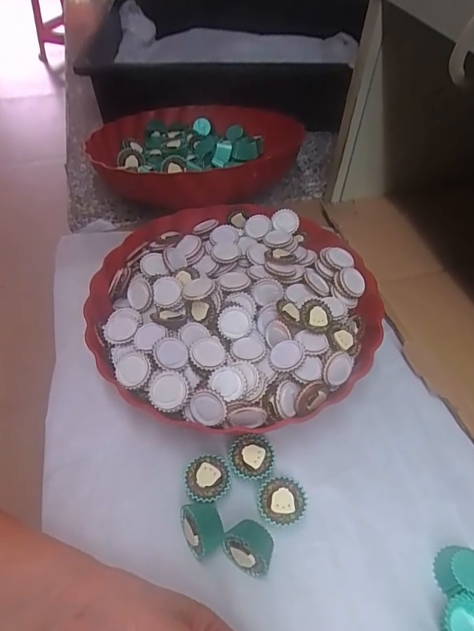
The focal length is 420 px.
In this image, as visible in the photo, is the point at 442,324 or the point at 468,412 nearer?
the point at 468,412

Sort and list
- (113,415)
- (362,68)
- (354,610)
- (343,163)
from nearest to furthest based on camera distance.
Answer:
(354,610)
(113,415)
(362,68)
(343,163)

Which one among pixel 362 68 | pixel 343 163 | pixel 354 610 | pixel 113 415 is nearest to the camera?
pixel 354 610

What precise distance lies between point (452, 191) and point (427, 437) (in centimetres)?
34.6

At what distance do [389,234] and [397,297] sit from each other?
0.086m

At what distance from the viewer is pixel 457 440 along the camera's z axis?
32.5 centimetres

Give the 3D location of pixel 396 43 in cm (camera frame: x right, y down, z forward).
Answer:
(14.4, -24.6, 38.4)

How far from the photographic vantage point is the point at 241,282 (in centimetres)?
36.3

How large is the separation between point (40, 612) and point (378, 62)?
489 millimetres

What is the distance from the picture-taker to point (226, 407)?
29.4cm

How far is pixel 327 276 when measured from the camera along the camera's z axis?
38.7cm

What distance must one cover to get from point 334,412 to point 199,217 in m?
0.235

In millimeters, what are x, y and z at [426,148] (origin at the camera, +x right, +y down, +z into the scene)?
(215, -190, 482)

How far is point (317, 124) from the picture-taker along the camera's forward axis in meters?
0.597

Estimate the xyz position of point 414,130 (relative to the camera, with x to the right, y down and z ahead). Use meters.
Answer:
(0.192, -0.201, 0.461)

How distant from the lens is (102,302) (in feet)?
1.217

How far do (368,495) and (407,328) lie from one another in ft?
0.528

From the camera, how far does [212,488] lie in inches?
11.42

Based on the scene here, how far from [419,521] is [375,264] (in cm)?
24.5

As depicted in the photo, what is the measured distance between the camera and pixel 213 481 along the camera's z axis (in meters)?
0.293

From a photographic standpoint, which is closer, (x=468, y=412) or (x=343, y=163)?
(x=468, y=412)

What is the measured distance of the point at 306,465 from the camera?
0.312 metres

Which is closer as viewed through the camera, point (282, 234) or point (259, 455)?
point (259, 455)
